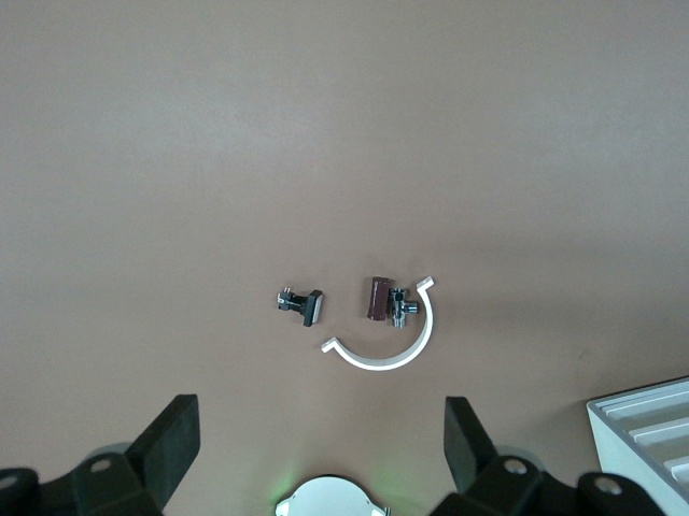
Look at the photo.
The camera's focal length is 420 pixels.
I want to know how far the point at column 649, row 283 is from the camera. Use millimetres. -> 618 mm
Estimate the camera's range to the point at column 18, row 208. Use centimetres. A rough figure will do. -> 63 cm
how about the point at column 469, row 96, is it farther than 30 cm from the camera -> yes
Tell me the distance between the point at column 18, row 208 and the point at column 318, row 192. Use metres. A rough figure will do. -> 0.46 m
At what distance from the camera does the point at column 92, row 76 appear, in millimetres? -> 590 mm
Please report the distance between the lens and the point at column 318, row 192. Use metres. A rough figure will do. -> 0.61 m
